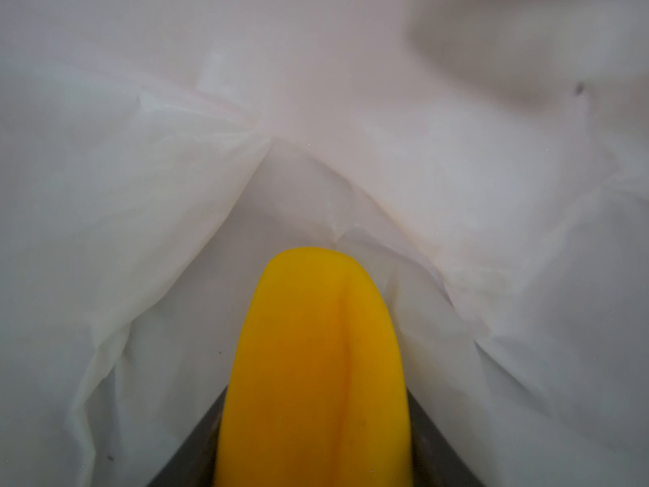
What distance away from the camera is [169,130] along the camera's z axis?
5.55 inches

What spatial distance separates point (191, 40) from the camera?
161 millimetres

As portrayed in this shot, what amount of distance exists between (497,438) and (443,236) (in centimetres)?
7.7

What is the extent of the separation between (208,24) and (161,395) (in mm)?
195

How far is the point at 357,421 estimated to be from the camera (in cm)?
7.3

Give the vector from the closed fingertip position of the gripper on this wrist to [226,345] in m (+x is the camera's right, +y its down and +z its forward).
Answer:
(-0.035, -0.009, 0.016)

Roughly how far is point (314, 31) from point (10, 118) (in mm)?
177

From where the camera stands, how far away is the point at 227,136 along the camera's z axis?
0.461 feet

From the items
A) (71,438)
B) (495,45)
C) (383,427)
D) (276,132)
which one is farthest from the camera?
(495,45)

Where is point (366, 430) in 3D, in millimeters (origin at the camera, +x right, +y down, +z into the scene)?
(11, 45, 72)

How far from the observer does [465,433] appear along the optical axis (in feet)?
0.354

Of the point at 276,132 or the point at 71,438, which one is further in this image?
the point at 276,132

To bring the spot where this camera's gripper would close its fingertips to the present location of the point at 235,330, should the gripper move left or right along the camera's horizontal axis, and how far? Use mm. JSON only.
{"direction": "left", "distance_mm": 32}

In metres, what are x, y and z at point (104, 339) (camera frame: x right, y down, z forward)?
(-0.091, 0.037, 0.109)

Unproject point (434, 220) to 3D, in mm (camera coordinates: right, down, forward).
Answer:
(52, -11, 134)

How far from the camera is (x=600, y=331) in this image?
0.404 feet

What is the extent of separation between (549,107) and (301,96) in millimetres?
140

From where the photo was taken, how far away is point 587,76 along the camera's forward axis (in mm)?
169

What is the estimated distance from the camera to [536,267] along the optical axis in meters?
0.130

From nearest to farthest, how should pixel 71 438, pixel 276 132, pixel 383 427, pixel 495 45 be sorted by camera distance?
pixel 383 427, pixel 71 438, pixel 276 132, pixel 495 45

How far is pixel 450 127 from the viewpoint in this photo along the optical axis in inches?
5.92

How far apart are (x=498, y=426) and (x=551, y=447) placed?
0.020 meters

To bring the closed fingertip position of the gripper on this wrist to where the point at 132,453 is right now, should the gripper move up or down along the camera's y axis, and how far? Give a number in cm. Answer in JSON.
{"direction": "down", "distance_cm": 2.4}

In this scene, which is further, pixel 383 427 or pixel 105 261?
pixel 105 261

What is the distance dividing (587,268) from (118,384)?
0.207 meters

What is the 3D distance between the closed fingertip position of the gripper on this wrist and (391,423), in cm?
3.2

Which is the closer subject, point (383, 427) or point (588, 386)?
point (383, 427)
